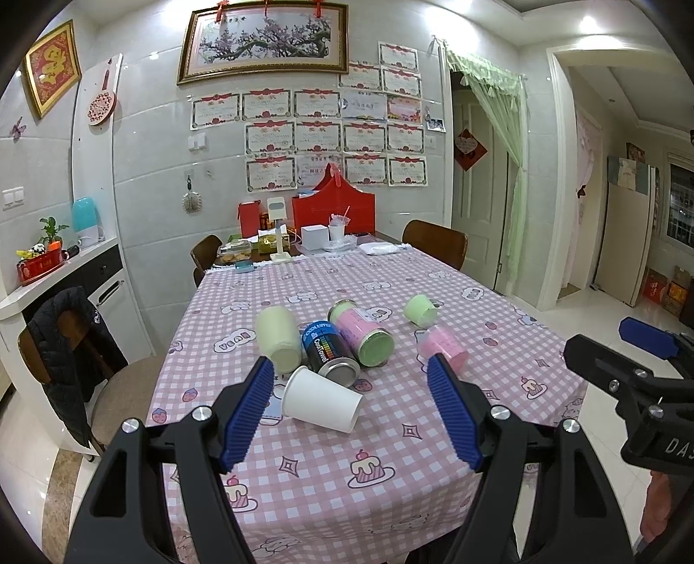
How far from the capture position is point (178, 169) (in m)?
1.112

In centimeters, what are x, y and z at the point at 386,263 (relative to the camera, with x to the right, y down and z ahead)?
(12.7, -9.2, 91.5)

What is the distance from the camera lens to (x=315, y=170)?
1366 millimetres

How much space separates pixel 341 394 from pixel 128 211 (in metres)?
1.573

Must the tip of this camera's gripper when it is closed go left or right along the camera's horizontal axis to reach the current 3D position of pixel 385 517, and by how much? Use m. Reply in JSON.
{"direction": "right", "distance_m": 0.041}

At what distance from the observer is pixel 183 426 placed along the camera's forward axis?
0.212 feet

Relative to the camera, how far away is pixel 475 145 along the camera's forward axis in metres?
2.060

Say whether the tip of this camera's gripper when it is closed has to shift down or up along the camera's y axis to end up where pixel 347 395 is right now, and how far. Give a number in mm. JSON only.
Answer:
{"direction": "down", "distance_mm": 91}

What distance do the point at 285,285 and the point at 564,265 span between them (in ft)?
8.045

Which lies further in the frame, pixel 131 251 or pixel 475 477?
pixel 131 251

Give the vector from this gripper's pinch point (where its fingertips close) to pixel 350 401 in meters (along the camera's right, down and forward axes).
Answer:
(0.001, 0.097, 0.165)

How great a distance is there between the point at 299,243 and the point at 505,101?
202.2cm

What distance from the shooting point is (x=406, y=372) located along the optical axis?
1.364 ft

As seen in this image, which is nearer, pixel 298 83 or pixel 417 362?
pixel 417 362

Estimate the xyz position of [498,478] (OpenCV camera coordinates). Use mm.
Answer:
(38, 48, 48)

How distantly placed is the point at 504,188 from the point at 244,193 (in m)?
2.147

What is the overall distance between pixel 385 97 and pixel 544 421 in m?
1.697

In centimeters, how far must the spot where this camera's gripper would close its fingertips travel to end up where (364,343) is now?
28.0

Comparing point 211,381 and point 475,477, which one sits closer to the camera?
point 475,477

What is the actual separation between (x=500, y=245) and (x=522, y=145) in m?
0.986

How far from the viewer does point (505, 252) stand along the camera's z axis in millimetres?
2211

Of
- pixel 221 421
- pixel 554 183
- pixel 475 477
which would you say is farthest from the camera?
pixel 554 183

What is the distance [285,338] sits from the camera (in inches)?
15.74

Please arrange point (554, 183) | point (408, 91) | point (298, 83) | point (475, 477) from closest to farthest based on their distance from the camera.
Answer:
1. point (475, 477)
2. point (298, 83)
3. point (408, 91)
4. point (554, 183)

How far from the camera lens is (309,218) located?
1.276m

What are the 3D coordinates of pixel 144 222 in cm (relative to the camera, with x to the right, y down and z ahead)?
(-115.1, -38.2, 114.1)

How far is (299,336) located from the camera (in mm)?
434
